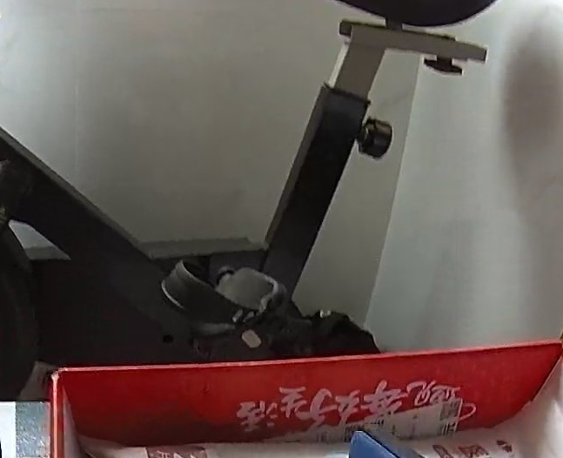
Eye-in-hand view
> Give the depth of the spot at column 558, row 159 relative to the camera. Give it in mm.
775
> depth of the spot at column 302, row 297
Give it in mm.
1303
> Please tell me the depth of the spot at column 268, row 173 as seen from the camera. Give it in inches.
44.7
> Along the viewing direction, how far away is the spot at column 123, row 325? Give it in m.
0.880
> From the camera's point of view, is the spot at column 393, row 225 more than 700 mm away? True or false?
True.
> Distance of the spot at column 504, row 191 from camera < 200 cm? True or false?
True.
